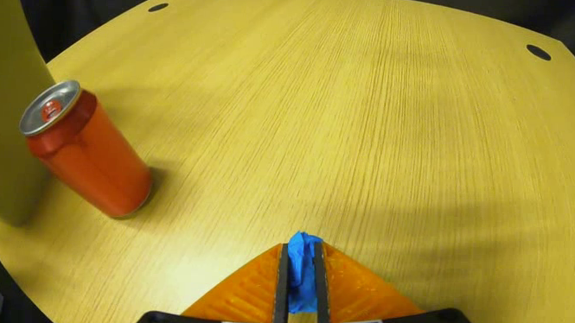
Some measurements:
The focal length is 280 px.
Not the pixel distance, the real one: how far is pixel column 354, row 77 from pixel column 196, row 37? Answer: 0.285 metres
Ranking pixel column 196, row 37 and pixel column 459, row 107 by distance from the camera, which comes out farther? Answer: Pixel column 196, row 37
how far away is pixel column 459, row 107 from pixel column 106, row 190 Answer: 0.346 metres
